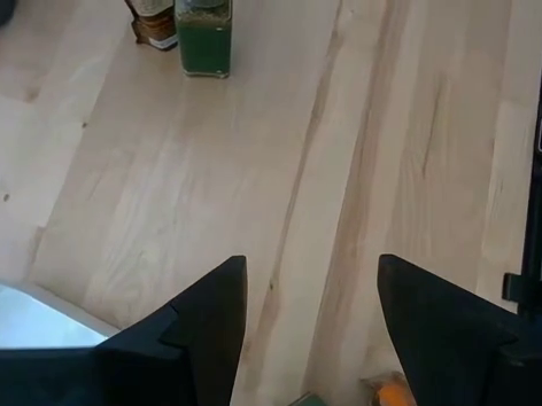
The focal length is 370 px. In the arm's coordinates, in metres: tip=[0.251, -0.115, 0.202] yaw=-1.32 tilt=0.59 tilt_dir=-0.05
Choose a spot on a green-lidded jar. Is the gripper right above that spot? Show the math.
Green-lidded jar: pixel (208, 44)
Going straight down, the gripper lands at: (238, 285)
Offset right in the image ~ -0.033 m
Offset up in the image ~ 0.187 m
Image right, in the arm's axes = (cos(yaw), sin(yaw)) = (cos(-1.32), sin(-1.32)) = (0.248, -0.969)
Image up, in the arm's axes = (-sin(yaw), cos(yaw)) = (0.969, 0.248)
Move = offset right * image right + offset up * image up = -0.033 * (0.248, -0.969) + 0.187 * (0.969, 0.248) = (0.173, 0.078) m
Goal = tip + move = (0.251, -0.115) + (0.173, 0.078) = (0.424, -0.037) m
Distance to move = sqrt(0.173**2 + 0.078**2) = 0.190 m
Lined up (within 0.02 m)? 0.190 >= 0.02, so no
